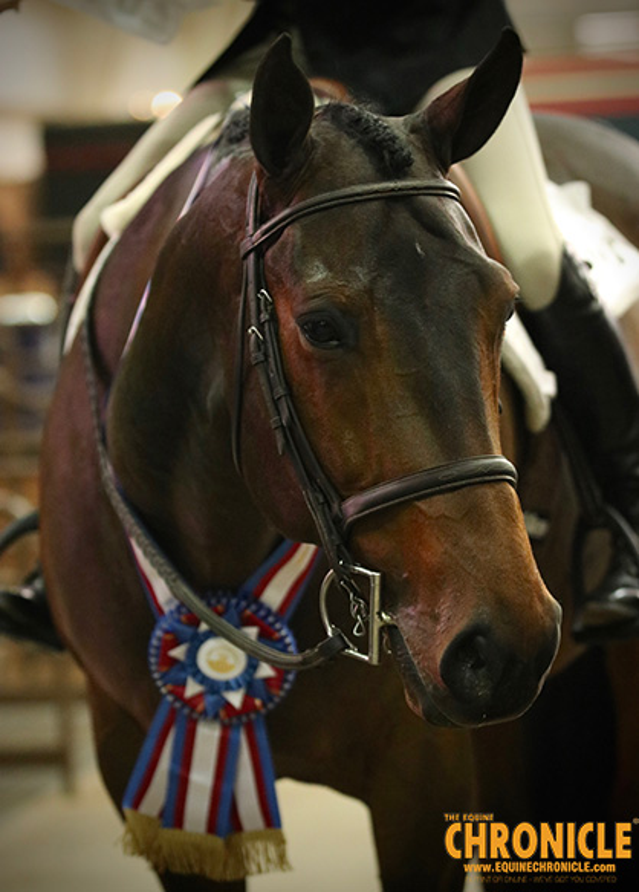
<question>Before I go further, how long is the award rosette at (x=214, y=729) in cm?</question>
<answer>about 36 cm</answer>
